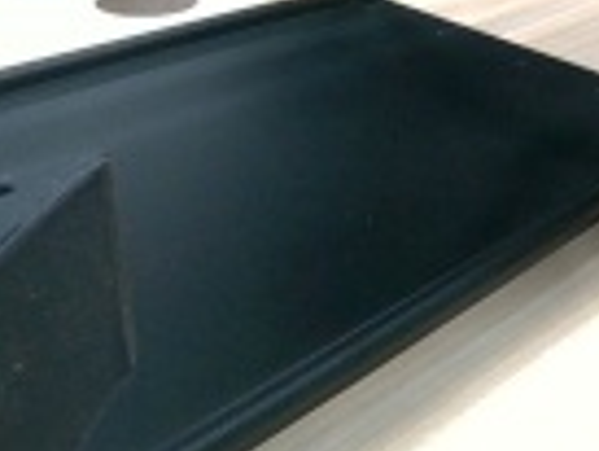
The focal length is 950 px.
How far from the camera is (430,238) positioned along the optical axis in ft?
0.941

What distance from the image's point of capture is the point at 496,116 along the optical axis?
1.172 feet

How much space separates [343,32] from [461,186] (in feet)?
0.477

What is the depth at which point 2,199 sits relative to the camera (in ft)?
0.288

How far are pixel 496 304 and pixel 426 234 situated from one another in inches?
1.28

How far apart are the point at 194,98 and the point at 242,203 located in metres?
0.080

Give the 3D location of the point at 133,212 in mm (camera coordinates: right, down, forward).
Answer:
(-49, -5, 307)

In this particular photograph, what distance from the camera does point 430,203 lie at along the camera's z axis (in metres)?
0.305

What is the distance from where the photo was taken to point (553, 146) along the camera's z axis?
0.335 metres

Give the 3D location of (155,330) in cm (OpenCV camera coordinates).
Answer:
(-3.5, 2.6, 25.8)

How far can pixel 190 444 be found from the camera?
215mm

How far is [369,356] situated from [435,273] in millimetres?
40

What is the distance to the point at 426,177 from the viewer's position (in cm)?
32.0

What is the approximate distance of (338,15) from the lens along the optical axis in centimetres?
45.1

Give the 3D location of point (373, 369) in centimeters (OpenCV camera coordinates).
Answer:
(2.0, 3.6, 24.8)

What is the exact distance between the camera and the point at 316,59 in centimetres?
40.6

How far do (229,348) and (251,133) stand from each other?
0.118 meters

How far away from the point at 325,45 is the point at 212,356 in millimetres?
206
